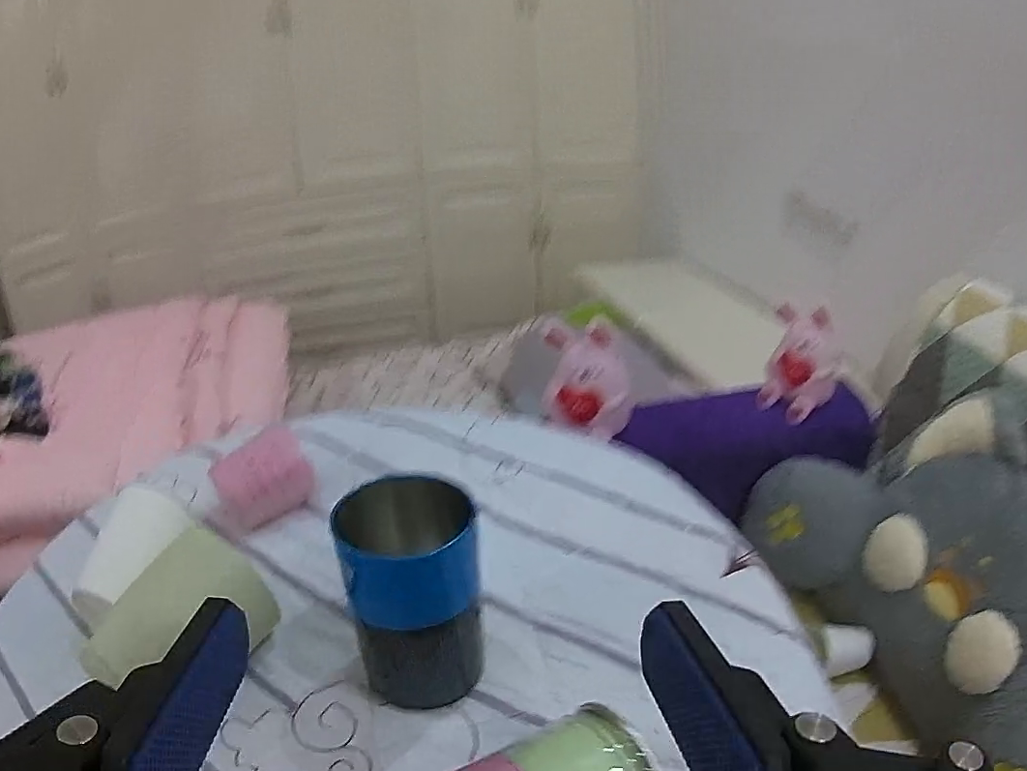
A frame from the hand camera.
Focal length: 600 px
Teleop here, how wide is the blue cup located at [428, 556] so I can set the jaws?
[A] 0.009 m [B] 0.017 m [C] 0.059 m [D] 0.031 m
[C]
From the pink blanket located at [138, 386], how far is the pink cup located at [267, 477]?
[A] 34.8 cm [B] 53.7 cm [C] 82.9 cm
[C]
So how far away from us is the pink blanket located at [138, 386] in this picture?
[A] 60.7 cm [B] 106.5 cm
[B]
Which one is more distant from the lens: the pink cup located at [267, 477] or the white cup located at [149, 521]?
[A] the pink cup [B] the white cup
[A]
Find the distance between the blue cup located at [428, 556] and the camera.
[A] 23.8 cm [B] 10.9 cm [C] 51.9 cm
[A]
